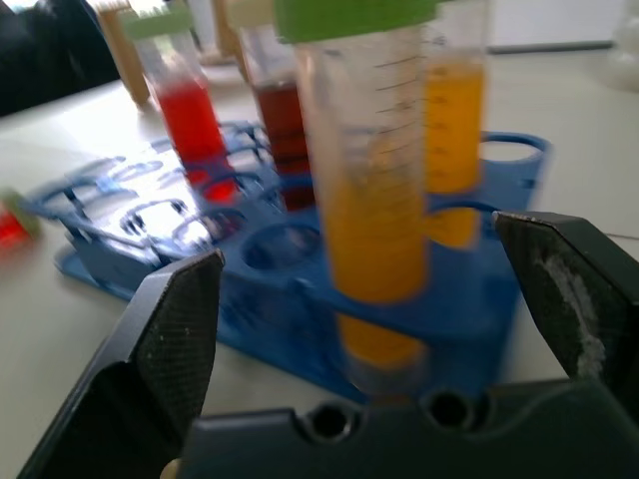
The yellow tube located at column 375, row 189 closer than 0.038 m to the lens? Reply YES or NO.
NO
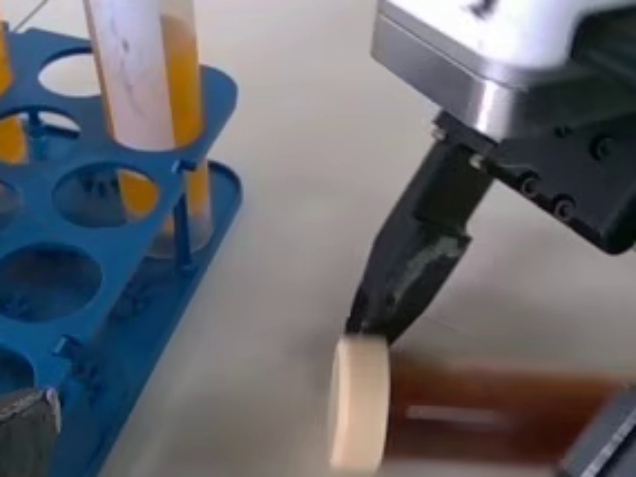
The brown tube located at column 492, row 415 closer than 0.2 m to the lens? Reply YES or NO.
NO
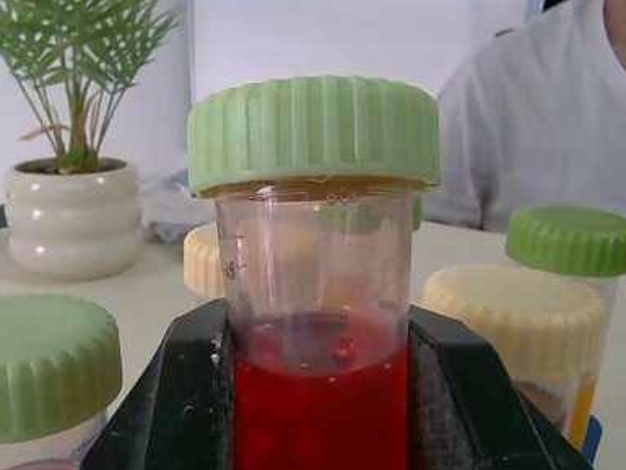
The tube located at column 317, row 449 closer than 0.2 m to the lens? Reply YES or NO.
YES
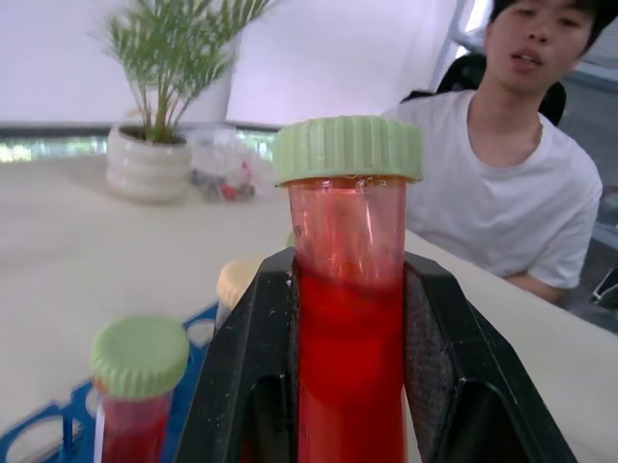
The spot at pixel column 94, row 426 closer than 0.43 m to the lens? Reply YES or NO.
YES
